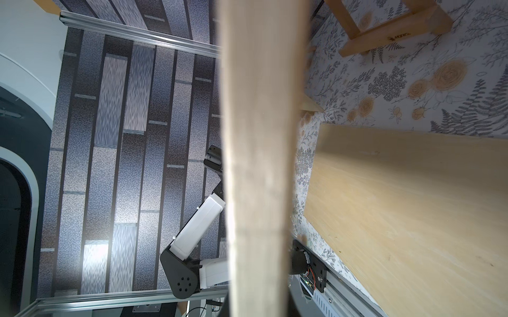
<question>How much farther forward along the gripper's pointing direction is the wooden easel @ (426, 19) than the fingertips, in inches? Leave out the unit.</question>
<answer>9.5</answer>
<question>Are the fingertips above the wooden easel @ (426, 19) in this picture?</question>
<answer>no</answer>
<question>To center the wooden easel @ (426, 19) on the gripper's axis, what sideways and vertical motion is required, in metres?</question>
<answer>right 0.234, then up 0.142</answer>
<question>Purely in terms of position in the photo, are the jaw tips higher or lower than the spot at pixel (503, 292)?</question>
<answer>higher</answer>
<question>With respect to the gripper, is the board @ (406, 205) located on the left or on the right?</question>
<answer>right</answer>
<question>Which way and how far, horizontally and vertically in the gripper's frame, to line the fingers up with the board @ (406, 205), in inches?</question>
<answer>right 9.6, then down 4.2</answer>
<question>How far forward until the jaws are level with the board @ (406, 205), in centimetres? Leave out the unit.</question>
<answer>17.0</answer>
